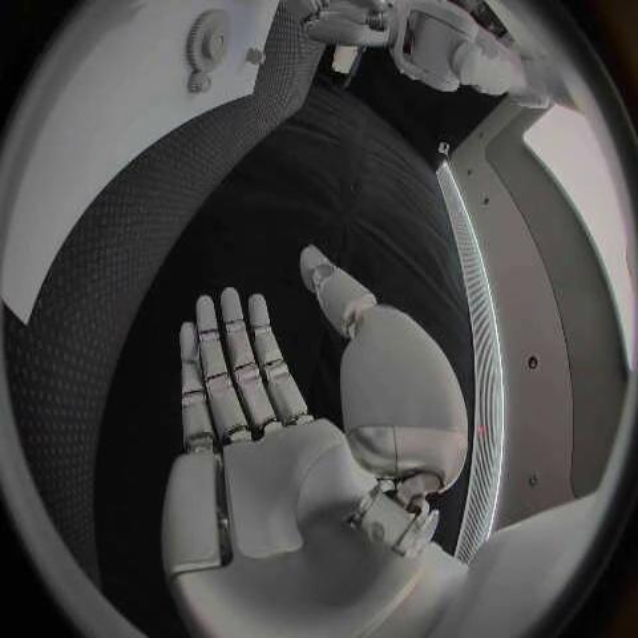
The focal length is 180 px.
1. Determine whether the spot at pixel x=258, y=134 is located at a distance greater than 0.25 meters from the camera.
Yes.
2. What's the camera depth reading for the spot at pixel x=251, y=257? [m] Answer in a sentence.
Seen from the camera, the spot at pixel x=251, y=257 lies at a depth of 0.576 meters.
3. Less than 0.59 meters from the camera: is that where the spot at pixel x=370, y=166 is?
No.
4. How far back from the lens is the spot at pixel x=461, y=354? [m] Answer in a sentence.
The camera is separated from the spot at pixel x=461, y=354 by 0.838 meters.
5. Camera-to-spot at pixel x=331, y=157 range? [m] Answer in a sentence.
From the lens, the spot at pixel x=331, y=157 is about 0.877 meters away.
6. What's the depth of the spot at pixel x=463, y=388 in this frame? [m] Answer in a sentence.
Relative to the camera, the spot at pixel x=463, y=388 sits at a depth of 0.771 meters.
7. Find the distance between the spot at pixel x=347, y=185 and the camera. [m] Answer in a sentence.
Measured from the camera, the spot at pixel x=347, y=185 is 0.846 meters away.
